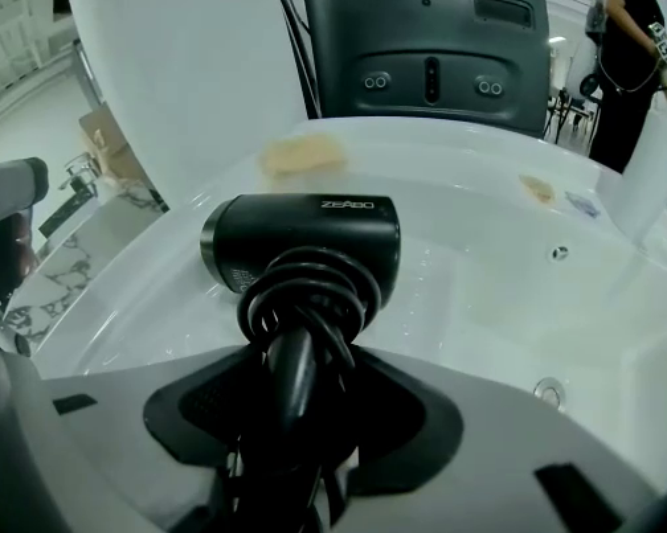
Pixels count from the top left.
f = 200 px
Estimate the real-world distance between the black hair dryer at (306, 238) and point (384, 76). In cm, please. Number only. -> 44.8
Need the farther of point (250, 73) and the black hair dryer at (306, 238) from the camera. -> point (250, 73)
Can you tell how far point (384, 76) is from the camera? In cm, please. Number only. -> 30.9
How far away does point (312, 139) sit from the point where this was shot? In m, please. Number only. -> 0.220
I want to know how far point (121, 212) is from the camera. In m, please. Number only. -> 0.278
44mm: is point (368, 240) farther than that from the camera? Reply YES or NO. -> YES.
